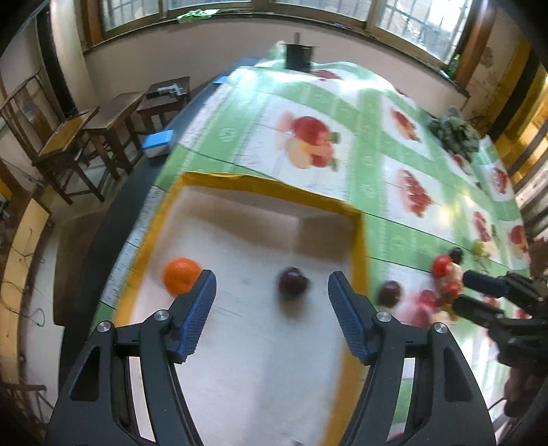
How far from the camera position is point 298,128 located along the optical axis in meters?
0.27

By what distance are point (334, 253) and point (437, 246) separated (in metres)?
0.18

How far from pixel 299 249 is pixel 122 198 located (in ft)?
0.74

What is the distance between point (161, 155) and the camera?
0.25 metres

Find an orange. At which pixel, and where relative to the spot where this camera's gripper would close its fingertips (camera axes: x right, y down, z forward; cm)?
(181,276), offset (-7.1, 0.6, 2.2)

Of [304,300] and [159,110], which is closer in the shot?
[304,300]

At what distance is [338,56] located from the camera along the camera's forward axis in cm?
87.4

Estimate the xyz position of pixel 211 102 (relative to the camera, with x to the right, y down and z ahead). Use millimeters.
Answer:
(-84, -169, 251)

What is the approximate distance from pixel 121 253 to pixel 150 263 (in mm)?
53

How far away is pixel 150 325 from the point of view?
65 millimetres

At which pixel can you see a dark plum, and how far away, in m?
(292, 282), 0.173 m

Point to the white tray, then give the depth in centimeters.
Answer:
(246,191), 20.4 centimeters

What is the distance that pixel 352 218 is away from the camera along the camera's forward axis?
0.20m

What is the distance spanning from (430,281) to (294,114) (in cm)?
29.5

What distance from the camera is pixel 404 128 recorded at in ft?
1.18

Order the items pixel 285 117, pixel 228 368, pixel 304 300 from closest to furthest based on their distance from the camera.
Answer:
pixel 228 368, pixel 304 300, pixel 285 117

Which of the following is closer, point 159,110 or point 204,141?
point 204,141

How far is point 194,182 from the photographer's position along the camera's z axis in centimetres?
20.4

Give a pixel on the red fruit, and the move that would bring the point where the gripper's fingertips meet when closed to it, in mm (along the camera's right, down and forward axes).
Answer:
(441, 266), offset (215, 19, 67)

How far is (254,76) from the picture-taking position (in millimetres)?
284

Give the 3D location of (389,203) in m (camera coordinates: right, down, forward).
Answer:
(0.165, -0.029, 0.261)
